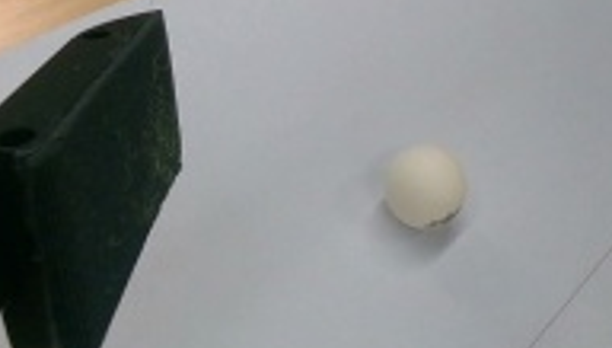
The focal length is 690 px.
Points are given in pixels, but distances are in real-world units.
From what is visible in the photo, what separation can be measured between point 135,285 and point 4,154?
0.809 feet

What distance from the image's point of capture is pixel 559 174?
14.67 inches

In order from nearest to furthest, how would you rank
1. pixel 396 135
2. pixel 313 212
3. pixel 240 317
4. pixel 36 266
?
pixel 36 266
pixel 240 317
pixel 313 212
pixel 396 135

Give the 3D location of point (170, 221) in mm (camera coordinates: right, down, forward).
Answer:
(-61, 21, 331)

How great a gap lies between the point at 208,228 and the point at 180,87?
0.092 metres

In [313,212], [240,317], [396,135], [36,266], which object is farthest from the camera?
[396,135]

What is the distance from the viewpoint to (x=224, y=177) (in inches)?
13.77

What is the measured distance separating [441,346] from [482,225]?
7.1 cm

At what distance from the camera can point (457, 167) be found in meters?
0.323

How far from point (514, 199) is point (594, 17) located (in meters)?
0.189

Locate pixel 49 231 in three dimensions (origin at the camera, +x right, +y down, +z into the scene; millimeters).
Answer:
(-27, 6, 76)

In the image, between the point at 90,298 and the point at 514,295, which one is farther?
the point at 514,295

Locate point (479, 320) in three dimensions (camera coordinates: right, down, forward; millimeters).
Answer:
(79, 66, 313)

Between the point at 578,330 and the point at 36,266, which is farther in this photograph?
the point at 578,330

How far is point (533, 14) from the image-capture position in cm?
45.8

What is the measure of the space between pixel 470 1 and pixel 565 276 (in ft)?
0.694

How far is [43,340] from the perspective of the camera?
0.083 meters

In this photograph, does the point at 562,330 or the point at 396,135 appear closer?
the point at 562,330

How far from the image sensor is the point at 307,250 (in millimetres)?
327

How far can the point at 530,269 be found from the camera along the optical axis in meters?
0.332

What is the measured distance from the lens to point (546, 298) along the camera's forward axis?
0.324m

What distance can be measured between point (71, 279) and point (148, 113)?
0.090 ft

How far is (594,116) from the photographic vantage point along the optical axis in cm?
40.4
